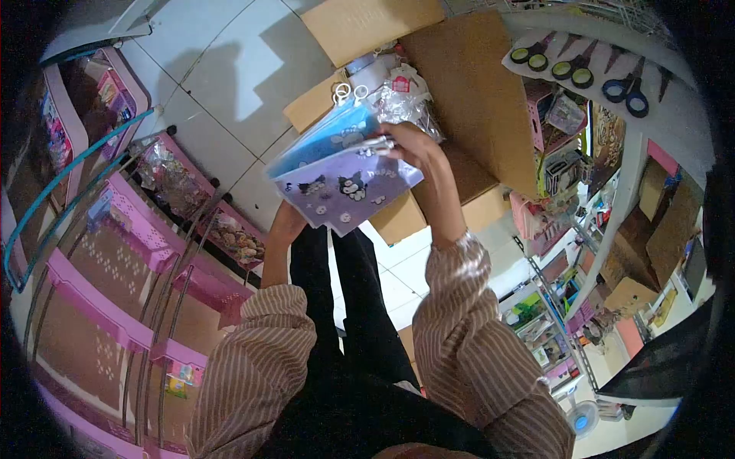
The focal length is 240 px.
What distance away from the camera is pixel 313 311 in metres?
0.56

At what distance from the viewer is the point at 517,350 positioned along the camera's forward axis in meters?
0.19

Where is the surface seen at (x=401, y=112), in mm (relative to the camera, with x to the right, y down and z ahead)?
(107, -306, 590)

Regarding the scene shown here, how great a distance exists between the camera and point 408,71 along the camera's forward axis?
53.9 centimetres

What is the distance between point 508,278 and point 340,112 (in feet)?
5.80

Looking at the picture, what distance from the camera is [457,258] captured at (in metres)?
0.29

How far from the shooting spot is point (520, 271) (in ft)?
5.09

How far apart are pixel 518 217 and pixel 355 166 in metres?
0.65

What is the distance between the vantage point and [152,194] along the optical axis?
58.0cm

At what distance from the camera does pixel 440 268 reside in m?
0.29

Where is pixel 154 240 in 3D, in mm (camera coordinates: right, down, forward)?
(-576, 46, 464)

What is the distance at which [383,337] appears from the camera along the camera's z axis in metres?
0.49

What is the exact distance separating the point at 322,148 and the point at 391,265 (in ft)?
2.89

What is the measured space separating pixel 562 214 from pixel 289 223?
0.91 metres

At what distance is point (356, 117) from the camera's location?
1.166 ft

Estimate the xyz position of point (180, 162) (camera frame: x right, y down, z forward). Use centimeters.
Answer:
(-57.6, -19.8, 56.5)
